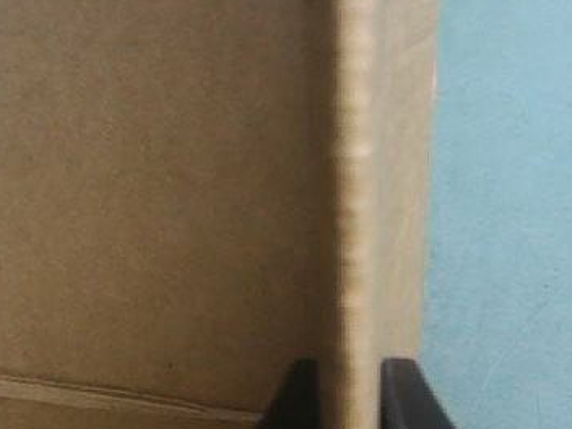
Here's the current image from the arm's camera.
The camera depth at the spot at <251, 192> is sixteen centimetres.
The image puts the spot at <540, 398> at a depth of thirty-five centimetres.
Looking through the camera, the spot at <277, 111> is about sixteen centimetres away.
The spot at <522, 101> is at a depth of thirty-eight centimetres.
